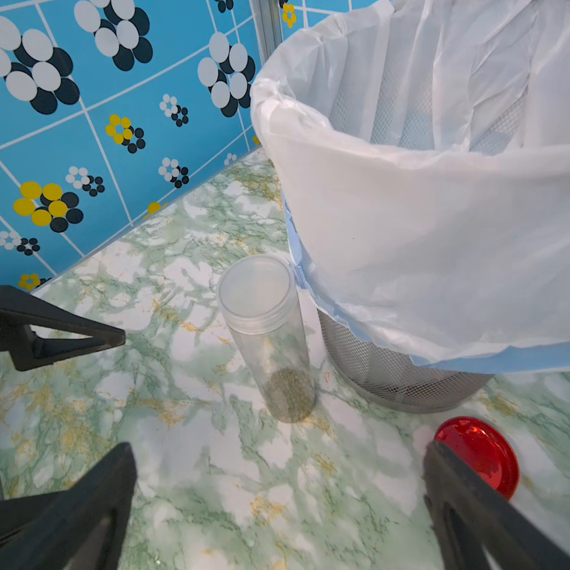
Q1. left/right + up/down from the gripper's centerline to the white bag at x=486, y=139
[centimeters] Roughly is fine.
A1. Adjust 19 centimetres to the right and 6 centimetres up.

Q2. The whitish lid, left or right of the fingertips, and how much in centimeters? Roughly is fine.
A2. For the whitish lid: 1 centimetre to the left.

Q3. How far must the end effector move forward until its tips are level with the whitish lid in centimeters? Roughly is fine.
A3. It's 12 centimetres.

Q4. how much further forward from the jaw tips to the white bag
[centimeters] Roughly is fine.
A4. That'd be 25 centimetres.

